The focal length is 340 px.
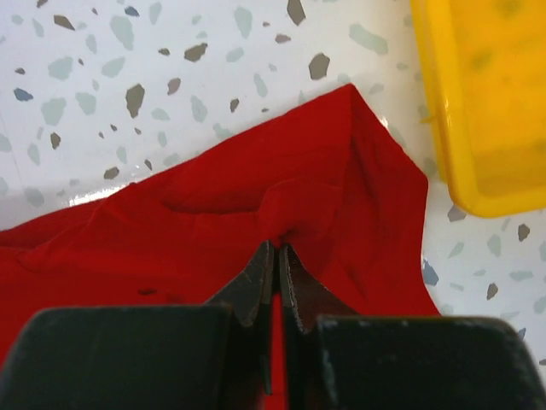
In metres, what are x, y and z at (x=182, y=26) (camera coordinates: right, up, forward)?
(-0.071, 0.135, 0.245)

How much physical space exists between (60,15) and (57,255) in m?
0.181

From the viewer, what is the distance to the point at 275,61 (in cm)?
24.3

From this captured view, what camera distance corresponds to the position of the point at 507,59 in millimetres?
229

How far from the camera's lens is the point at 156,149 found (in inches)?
10.13

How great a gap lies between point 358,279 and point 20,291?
0.257 meters

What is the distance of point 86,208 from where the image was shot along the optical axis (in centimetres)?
26.2

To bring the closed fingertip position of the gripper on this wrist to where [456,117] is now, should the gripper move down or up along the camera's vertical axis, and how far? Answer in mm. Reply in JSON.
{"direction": "up", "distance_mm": 68}

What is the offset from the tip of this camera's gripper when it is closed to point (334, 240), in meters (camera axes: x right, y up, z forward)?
(0.042, -0.004, 0.098)

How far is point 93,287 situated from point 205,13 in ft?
0.726

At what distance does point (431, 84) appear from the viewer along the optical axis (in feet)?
0.739

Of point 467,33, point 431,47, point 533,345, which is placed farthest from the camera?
point 533,345

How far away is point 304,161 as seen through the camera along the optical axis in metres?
0.240

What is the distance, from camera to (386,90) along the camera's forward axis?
239mm

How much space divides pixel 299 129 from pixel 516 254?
0.606ft

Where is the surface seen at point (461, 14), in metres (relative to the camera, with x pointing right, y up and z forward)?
(0.125, 0.135, 0.228)

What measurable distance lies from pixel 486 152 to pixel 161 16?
25.6 cm

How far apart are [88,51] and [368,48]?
21.0cm

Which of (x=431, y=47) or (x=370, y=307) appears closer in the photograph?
(x=431, y=47)

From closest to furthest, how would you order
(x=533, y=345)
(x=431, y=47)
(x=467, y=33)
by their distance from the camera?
(x=431, y=47) < (x=467, y=33) < (x=533, y=345)

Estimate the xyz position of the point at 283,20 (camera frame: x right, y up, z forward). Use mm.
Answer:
(3, 136, 239)

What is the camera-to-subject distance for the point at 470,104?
0.234m

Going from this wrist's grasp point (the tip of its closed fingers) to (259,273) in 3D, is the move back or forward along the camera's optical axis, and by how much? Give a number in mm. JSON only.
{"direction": "back", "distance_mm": 45}

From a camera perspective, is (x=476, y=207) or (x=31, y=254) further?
(x=31, y=254)

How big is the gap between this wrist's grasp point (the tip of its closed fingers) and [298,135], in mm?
116

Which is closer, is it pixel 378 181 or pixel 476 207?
pixel 476 207

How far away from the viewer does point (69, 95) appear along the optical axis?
0.845 ft
